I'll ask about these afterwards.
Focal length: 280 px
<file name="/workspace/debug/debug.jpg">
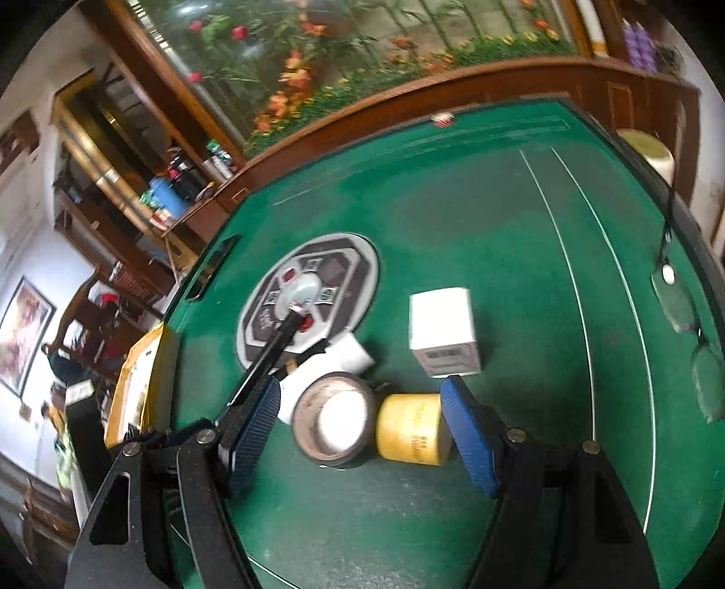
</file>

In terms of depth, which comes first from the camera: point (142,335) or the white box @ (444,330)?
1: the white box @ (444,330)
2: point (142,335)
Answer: 1
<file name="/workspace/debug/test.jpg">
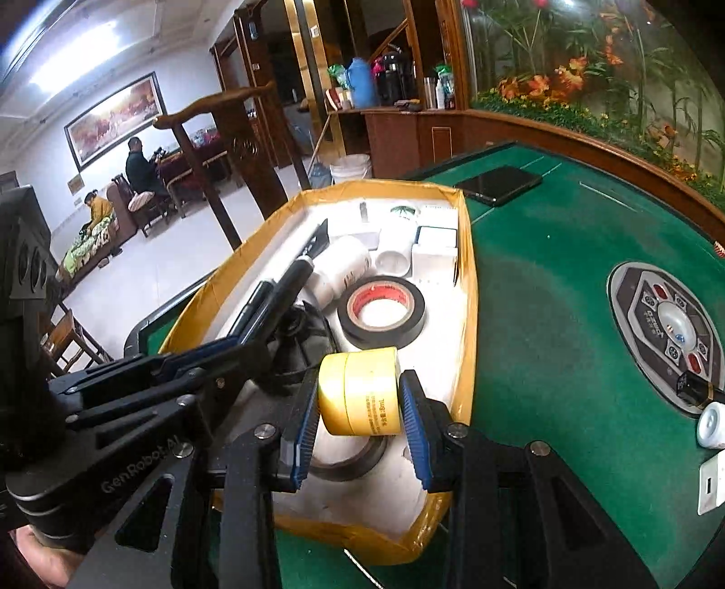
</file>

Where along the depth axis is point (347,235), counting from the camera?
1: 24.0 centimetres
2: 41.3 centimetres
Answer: 1
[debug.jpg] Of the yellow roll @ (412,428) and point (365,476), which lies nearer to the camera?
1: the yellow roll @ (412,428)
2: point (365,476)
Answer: 1
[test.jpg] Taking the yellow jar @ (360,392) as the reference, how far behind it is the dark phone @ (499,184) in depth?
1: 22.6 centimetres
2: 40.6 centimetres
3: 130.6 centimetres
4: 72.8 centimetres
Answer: 1
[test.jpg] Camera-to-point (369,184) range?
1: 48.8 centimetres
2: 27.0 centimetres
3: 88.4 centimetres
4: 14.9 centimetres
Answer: 2
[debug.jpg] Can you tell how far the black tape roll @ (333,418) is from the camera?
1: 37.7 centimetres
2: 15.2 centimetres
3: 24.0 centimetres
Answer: 2
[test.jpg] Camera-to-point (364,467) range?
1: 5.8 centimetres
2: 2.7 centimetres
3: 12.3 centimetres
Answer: 3
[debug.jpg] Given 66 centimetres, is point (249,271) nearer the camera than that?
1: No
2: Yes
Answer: 2
